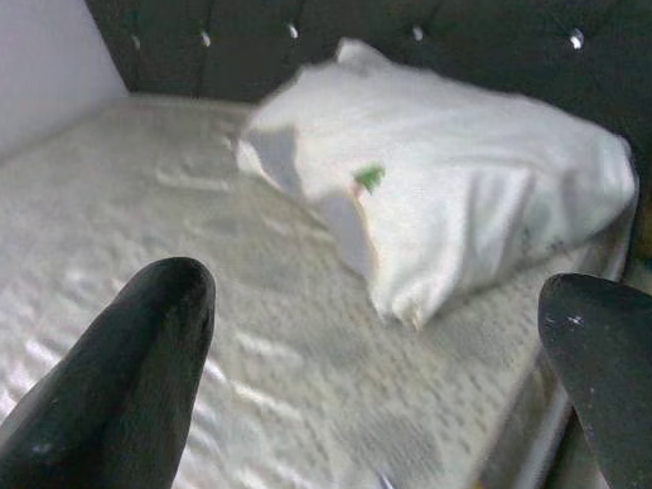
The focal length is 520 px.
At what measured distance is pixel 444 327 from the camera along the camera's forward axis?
0.55m

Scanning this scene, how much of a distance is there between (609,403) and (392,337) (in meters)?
0.49

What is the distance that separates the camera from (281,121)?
798mm

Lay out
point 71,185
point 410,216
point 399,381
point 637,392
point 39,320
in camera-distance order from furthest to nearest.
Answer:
point 71,185, point 39,320, point 410,216, point 399,381, point 637,392

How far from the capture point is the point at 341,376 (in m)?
0.53

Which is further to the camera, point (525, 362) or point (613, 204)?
point (613, 204)

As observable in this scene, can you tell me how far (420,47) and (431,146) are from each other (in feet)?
1.27

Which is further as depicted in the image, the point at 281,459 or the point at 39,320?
the point at 39,320

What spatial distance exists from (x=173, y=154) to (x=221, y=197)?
26.2cm

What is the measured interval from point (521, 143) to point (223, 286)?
1.358 feet

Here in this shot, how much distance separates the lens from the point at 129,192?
0.99 meters

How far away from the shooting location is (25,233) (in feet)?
3.08

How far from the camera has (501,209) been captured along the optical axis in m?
0.55

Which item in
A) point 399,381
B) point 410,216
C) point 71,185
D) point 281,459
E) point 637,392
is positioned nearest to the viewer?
point 637,392

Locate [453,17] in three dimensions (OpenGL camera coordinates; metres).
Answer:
(0.208, 0.370, -0.834)

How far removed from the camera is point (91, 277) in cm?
78.0

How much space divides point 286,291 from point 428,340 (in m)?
0.20

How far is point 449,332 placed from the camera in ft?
1.79

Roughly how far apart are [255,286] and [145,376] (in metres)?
0.62

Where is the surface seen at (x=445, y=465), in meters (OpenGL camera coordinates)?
(0.102, -0.189, -0.428)

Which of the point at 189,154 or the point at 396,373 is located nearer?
the point at 396,373

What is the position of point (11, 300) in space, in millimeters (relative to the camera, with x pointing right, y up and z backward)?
(-463, -83, -773)

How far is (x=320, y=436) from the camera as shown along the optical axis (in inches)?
18.76
